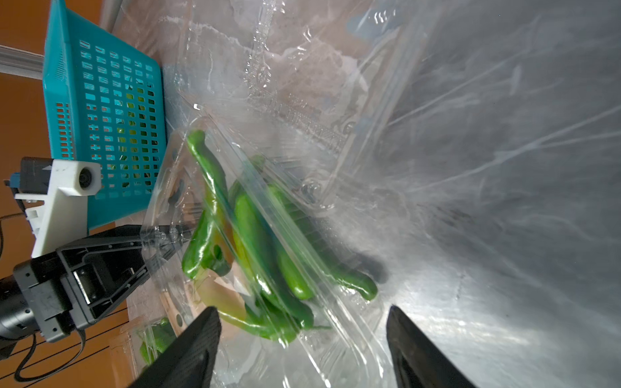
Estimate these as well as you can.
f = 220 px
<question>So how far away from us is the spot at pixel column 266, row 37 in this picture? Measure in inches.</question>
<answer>Approximately 7.5 inches.</answer>
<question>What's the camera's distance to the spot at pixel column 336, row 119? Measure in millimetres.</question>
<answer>The spot at pixel column 336, row 119 sits about 157 millimetres away.</answer>
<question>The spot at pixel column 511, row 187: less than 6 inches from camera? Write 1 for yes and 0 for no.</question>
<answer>1</answer>
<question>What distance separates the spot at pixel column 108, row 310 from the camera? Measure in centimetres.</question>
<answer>The spot at pixel column 108, row 310 sits about 19.5 centimetres away.</answer>
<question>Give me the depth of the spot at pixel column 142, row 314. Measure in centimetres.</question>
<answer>Estimated at 49.6 centimetres.</answer>
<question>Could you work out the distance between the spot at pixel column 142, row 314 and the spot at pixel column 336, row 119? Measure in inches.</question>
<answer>roughly 23.7 inches</answer>
